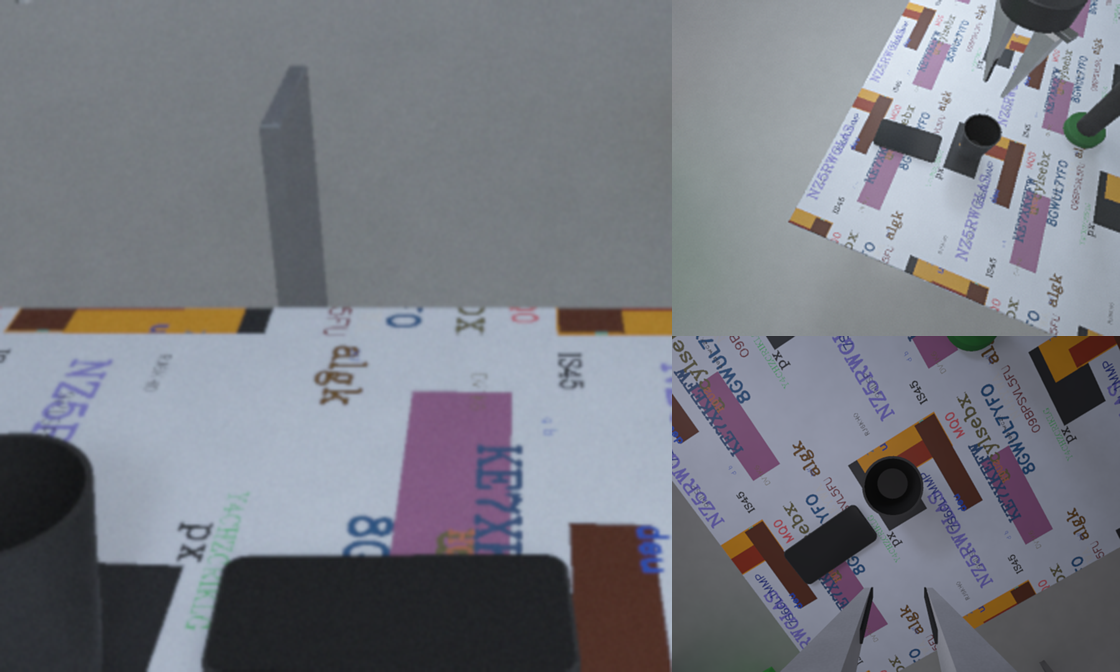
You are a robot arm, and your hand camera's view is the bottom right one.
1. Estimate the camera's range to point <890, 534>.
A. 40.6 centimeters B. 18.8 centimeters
A
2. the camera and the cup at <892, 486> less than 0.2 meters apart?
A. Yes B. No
B
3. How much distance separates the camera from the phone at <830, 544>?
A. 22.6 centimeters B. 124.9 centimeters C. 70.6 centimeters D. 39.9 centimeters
D
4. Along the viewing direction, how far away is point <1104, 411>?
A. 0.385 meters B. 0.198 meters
A
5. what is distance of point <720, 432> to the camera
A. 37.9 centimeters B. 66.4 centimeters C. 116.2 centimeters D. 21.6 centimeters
A
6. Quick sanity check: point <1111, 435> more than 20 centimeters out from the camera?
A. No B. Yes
B
